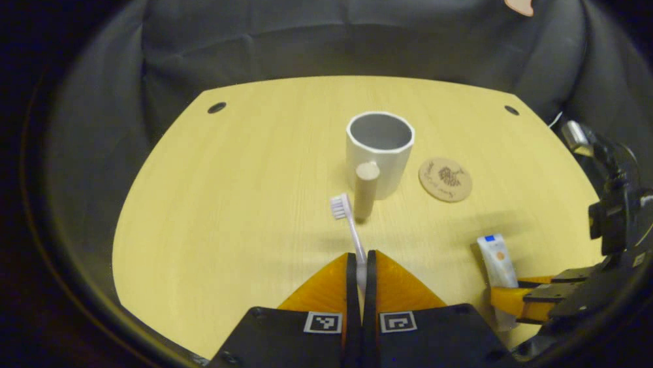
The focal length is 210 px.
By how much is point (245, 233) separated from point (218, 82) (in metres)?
0.692

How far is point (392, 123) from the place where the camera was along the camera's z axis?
0.798 ft

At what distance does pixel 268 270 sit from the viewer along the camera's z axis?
0.230 m

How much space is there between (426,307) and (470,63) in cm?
71.1

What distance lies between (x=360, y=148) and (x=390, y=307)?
0.173m

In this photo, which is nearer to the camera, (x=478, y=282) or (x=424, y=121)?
(x=478, y=282)

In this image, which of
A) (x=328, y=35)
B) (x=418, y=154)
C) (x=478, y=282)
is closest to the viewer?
(x=478, y=282)

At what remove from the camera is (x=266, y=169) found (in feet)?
1.073

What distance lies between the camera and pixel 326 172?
12.35 inches

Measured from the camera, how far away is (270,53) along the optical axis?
0.525 m

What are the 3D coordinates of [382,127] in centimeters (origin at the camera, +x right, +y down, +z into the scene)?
(7.2, -8.4, 25.4)

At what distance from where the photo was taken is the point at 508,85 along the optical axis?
41.9 cm

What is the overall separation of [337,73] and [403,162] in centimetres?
48.9

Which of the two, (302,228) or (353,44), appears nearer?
(302,228)

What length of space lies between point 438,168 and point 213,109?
0.558m

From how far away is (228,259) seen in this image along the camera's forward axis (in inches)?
9.42

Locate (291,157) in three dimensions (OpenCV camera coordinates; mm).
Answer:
(-59, -49, 338)

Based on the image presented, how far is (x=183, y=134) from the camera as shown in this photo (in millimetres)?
417

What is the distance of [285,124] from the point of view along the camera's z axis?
394 mm

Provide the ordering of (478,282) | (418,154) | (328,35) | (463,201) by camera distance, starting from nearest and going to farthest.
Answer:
(478,282), (463,201), (418,154), (328,35)

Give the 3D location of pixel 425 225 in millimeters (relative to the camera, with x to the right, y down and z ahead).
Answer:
(127, 64, 244)

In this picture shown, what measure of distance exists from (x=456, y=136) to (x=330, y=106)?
27.8cm
